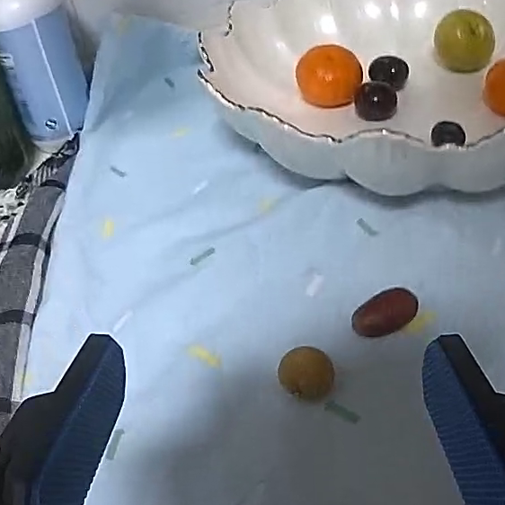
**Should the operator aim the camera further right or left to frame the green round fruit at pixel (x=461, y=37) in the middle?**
Right.

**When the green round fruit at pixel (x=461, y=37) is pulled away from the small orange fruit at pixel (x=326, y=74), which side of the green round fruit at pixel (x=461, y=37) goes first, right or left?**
Right.

